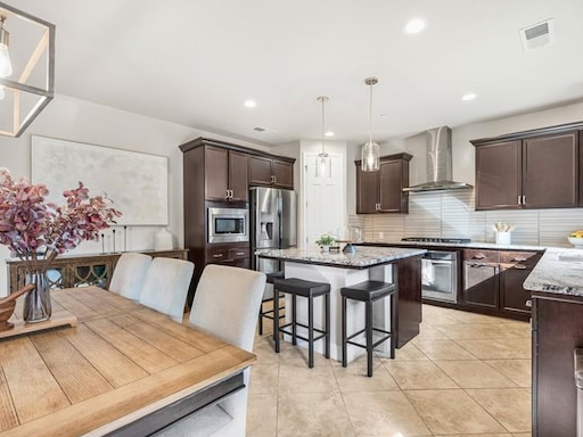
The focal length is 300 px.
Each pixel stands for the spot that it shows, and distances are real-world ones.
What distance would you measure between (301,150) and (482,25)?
329cm

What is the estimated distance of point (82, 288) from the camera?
217cm

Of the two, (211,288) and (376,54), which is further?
(376,54)

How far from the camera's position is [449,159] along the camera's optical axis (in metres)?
4.64

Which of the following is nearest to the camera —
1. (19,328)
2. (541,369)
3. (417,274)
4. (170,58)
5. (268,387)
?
(19,328)

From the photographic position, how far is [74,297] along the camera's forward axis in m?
1.92

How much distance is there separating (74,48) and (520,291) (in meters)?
5.21

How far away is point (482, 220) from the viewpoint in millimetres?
4474

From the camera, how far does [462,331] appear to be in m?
3.33

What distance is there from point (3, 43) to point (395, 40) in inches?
95.8

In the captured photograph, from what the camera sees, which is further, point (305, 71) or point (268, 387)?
point (305, 71)

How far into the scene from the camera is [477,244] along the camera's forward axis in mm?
4121

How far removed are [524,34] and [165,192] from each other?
4.17 meters

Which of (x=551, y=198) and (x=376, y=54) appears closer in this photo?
(x=376, y=54)

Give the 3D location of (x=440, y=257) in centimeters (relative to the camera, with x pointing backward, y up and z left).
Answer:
(-414, -54, -205)

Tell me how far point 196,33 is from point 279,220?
9.94 ft

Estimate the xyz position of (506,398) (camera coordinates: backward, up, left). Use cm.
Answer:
(-210, -126, -150)

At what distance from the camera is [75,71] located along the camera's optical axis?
285cm

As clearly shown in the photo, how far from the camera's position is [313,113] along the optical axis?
3.99 metres

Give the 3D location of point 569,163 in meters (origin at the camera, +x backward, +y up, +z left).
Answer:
(-3.58, 0.66, -3.30)

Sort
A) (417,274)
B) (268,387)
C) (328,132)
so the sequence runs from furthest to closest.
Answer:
(328,132) → (417,274) → (268,387)

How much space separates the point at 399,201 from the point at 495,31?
3032 mm

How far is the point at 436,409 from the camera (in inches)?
78.0
